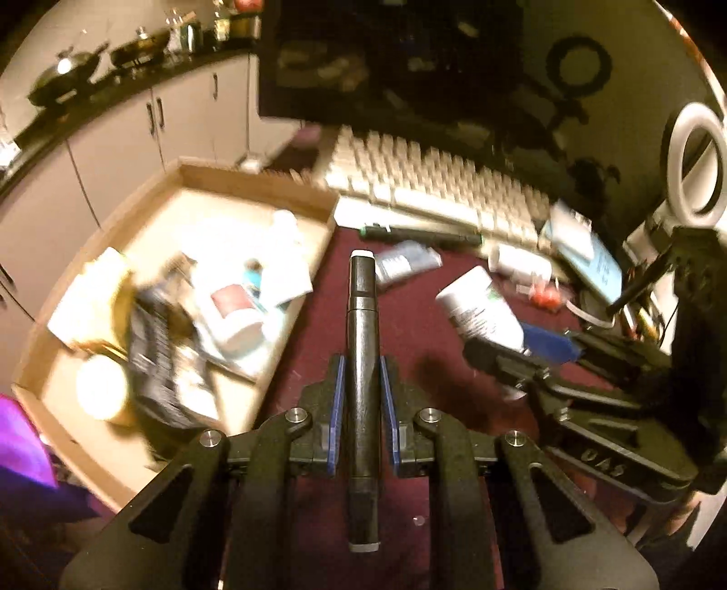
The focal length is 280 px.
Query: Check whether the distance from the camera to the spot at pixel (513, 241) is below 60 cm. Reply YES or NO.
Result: YES
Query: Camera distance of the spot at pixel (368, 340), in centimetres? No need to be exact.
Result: 12 cm
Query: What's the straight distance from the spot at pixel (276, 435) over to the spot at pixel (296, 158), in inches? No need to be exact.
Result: 14 in
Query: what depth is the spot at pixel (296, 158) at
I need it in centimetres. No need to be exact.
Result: 34 cm
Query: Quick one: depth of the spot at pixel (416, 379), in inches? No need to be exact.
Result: 8 in
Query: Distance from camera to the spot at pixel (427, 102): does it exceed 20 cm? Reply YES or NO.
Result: YES
